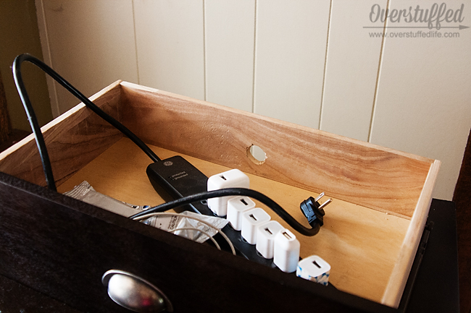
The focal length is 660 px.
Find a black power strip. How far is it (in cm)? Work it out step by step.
Position in the image: (190, 184)
Edge pixels: (154, 163), (274, 267)
Apparent span = sqrt((274 - 154)^2 + (267 - 163)^2) = 159 px
Physical span ≈ 18.8 cm
Distance = focal length * physical span / apparent span = 660 * 18.8 / 159 = 78.0 cm
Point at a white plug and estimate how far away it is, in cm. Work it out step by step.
Position in the image: (225, 183)
Edge pixels: (211, 209), (238, 170)
Apparent span = sqrt((238 - 211)^2 + (209 - 170)^2) = 47 px
Physical span ≈ 5.3 cm
Distance = focal length * physical span / apparent span = 660 * 5.3 / 47 = 74.4 cm
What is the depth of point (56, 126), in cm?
77.1
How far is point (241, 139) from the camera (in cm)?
81.7
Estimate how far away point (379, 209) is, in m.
0.765
